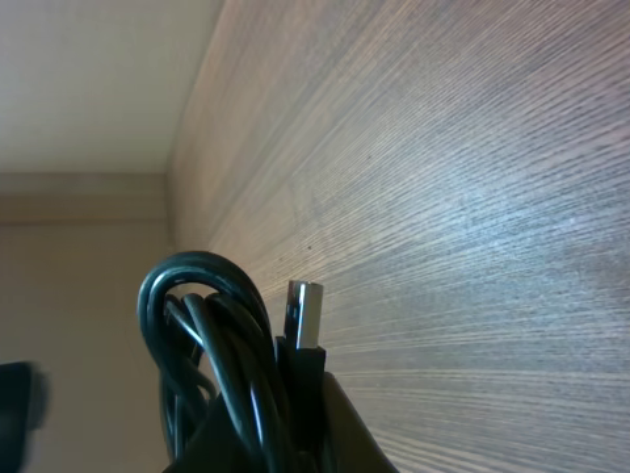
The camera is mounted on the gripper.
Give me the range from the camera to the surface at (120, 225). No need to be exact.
913 millimeters
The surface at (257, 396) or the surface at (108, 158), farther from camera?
The surface at (108, 158)
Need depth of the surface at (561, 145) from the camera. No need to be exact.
190 millimeters
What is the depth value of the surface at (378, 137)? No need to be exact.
295 millimeters
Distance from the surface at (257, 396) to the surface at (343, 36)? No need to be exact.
307 millimeters
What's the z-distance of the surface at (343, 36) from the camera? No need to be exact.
321 millimeters
